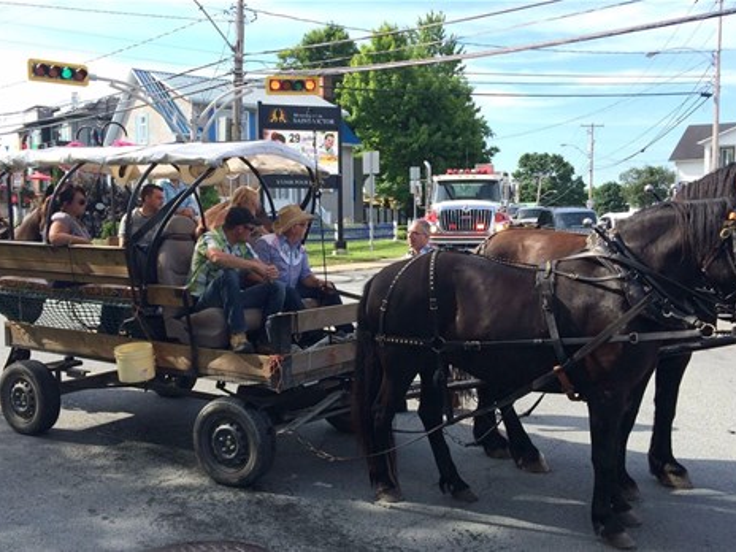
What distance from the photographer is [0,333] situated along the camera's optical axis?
452 inches

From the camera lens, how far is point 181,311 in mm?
5747

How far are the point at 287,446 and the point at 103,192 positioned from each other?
8852 mm

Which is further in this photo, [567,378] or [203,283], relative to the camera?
[203,283]

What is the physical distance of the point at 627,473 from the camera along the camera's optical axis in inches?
203

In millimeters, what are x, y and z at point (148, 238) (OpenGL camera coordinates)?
(-1753, 297, -6076)

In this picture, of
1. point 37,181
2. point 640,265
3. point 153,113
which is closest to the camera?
point 640,265

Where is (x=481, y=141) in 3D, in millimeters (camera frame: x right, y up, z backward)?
(7094, 8391, -47889)

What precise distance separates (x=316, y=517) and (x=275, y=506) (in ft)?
1.11

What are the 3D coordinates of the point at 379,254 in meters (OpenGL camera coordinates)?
(0.42, 0.76, -27.22)

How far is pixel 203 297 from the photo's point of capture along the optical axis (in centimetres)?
554

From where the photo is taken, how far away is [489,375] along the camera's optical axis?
4727 millimetres

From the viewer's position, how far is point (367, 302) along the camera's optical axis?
5.10 m

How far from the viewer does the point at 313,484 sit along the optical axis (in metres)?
5.35

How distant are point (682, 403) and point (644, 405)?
35 cm

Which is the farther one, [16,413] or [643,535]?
[16,413]

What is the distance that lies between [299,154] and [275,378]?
79.8 inches

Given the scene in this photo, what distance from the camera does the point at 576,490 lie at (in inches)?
204

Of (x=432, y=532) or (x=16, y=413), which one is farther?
(x=16, y=413)

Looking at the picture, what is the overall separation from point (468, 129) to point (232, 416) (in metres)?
44.0

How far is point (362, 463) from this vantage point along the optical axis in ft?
19.1

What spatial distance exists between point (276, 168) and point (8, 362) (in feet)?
10.2

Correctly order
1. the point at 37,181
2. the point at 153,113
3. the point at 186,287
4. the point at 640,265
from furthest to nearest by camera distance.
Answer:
the point at 153,113 > the point at 37,181 > the point at 186,287 > the point at 640,265
